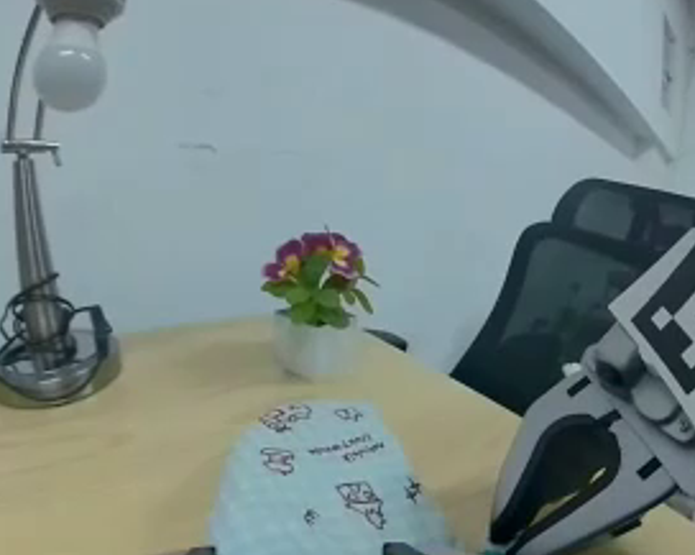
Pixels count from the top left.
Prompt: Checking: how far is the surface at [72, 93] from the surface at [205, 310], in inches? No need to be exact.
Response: around 22 in

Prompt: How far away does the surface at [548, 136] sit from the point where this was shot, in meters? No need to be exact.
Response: around 1.43 m

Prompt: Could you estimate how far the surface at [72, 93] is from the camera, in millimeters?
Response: around 206 mm

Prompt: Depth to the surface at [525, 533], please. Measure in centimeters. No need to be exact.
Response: around 19 cm

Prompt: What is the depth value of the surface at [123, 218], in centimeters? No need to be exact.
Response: around 60 cm

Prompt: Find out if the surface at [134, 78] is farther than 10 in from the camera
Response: yep

